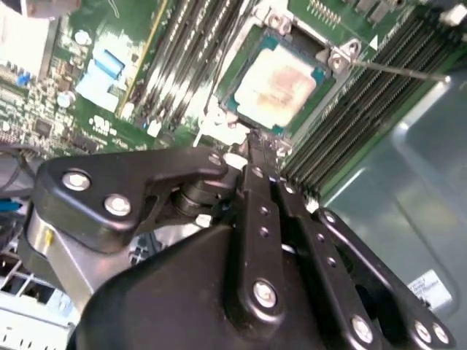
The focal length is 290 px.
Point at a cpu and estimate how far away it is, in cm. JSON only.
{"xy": [281, 83], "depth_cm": 18.5}
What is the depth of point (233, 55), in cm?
18.2
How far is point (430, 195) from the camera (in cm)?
16.2
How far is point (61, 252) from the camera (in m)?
0.068
